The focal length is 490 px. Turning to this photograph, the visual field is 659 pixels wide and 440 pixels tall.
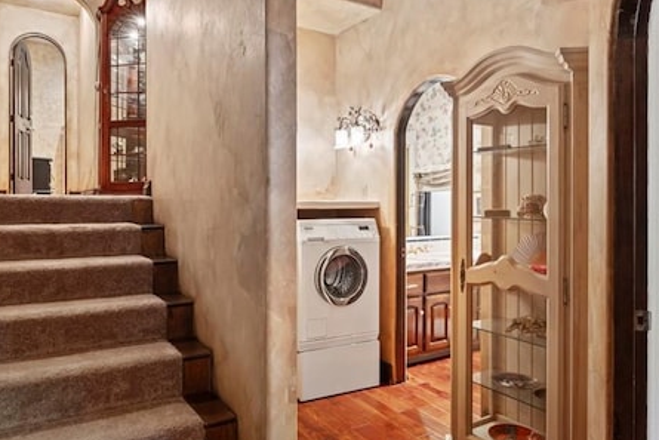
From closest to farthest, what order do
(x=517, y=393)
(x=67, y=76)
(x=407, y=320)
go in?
(x=517, y=393) → (x=407, y=320) → (x=67, y=76)

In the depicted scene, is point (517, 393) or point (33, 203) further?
point (33, 203)

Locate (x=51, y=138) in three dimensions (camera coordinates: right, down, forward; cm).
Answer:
(-402, -118, 703)

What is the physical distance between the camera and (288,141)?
1.88 metres

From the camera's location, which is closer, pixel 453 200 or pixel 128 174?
pixel 453 200

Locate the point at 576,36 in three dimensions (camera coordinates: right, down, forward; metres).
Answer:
(1.16, -0.86, 2.29)

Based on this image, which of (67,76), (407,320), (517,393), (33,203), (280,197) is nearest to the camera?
(280,197)

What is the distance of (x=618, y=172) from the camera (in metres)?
1.58

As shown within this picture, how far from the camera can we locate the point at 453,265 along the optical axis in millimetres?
2531

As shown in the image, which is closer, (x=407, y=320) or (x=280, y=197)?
(x=280, y=197)

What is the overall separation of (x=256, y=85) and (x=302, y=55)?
2.45m

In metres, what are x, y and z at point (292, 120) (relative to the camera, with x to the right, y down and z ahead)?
(-0.14, -0.38, 1.88)

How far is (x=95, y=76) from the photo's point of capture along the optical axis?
5147mm

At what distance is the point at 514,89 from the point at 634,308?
1.05 meters

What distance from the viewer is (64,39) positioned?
20.3 feet

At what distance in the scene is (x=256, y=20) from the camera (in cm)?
188

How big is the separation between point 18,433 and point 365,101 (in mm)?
3117

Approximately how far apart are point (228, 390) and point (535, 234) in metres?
1.56

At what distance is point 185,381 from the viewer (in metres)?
2.27

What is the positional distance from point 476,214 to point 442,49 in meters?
1.28

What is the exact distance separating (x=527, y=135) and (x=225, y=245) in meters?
1.47

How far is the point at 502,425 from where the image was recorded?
245 centimetres

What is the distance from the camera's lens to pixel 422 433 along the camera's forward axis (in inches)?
112
